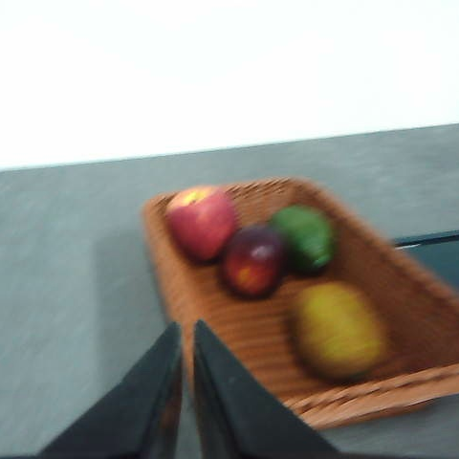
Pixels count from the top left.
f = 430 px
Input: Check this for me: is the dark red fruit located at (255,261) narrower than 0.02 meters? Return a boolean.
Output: false
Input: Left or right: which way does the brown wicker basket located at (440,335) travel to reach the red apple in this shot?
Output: left
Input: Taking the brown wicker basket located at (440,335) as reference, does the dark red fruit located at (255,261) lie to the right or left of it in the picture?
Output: left
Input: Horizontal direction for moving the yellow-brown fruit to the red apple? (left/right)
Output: left
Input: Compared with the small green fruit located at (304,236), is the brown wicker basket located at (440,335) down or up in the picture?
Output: down
